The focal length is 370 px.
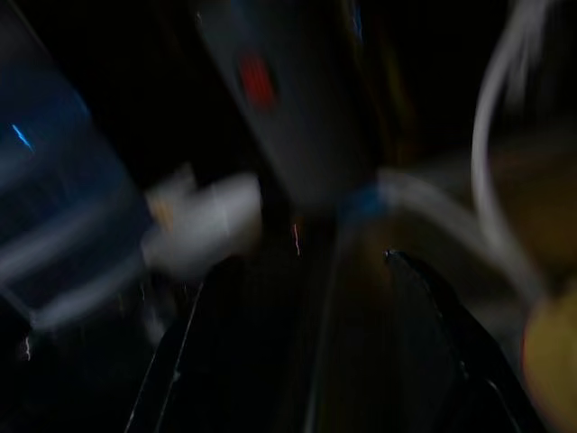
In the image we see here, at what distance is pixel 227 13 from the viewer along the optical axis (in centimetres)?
36.0

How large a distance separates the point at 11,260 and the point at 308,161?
385 mm

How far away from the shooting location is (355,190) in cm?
44.6

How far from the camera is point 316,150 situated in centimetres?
41.2

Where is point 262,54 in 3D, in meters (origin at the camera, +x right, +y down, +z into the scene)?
(-0.027, -0.155, 0.367)

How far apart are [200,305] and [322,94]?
349 millimetres

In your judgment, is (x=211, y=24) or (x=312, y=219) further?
(x=312, y=219)

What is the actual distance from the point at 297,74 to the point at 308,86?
1.8cm

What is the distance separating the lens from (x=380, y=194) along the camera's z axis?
0.459 m

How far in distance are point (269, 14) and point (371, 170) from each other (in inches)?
8.46

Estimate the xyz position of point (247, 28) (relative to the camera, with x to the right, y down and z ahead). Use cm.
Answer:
(-4.1, -17.8, 35.9)

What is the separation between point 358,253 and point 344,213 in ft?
0.187

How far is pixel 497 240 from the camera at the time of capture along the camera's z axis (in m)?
0.309

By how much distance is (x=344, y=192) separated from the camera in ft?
1.453

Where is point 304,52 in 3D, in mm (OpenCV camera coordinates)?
(16, -159, 372)

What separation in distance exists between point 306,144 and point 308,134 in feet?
0.038

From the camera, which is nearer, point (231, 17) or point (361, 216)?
point (231, 17)

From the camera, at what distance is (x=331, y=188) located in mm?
436

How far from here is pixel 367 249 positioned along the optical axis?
43.3cm

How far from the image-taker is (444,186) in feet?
1.411

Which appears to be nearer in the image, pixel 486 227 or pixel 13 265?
pixel 486 227
